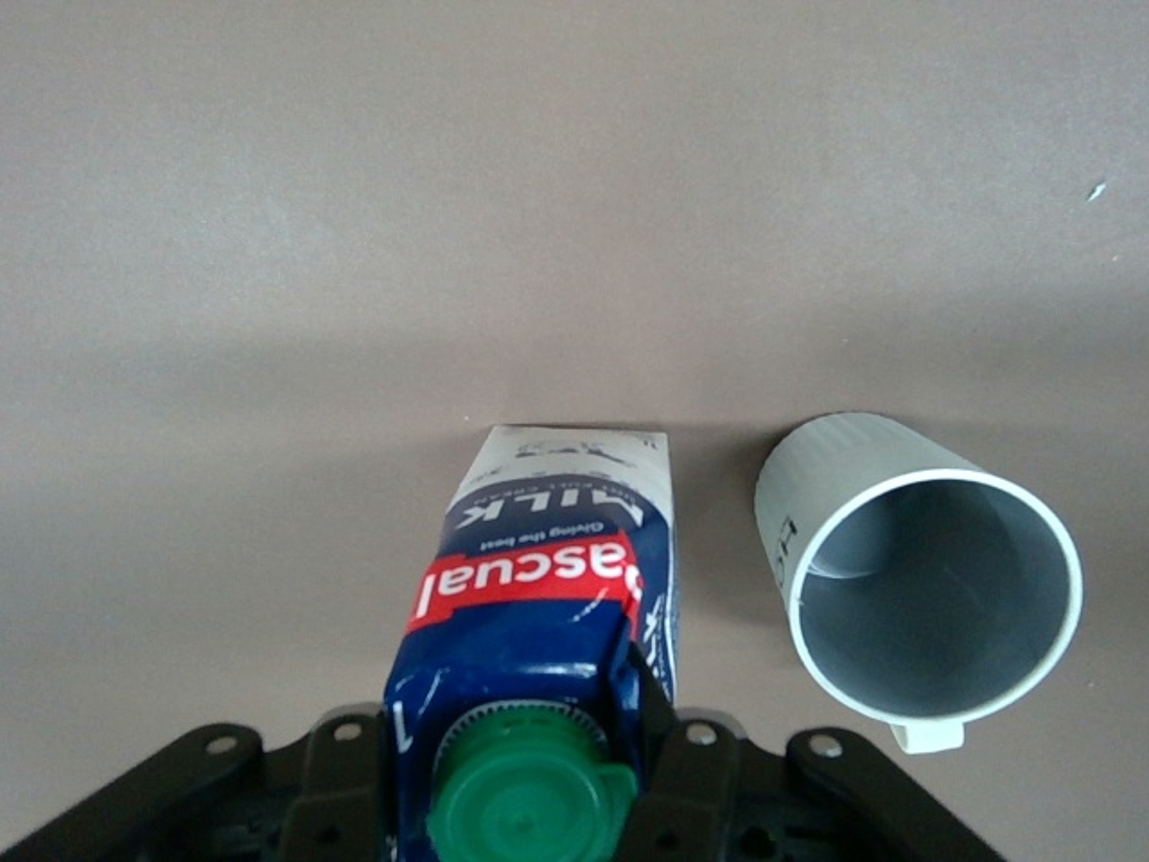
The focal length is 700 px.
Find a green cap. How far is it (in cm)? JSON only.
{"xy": [528, 791], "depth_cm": 11.6}
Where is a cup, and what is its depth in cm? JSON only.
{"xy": [927, 575], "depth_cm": 27.0}
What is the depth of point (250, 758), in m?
0.11
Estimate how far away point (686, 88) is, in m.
0.26
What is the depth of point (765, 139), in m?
0.26
